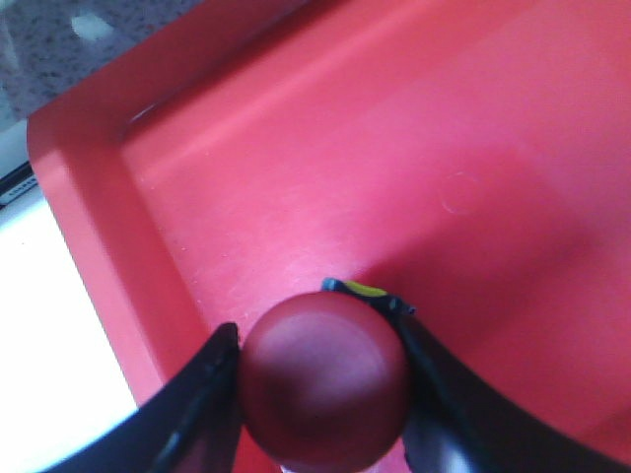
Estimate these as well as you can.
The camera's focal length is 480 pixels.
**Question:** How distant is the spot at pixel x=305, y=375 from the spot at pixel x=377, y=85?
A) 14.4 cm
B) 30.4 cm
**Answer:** A

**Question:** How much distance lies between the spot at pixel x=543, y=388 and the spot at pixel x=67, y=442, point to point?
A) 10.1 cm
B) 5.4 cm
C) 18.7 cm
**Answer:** C

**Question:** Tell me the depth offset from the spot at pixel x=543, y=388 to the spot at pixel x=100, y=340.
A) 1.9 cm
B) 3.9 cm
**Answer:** B

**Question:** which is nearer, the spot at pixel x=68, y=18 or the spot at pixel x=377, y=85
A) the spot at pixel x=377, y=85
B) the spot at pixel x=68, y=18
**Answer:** B

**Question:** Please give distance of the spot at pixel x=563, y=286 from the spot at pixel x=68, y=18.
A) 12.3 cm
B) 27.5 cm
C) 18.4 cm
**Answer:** C

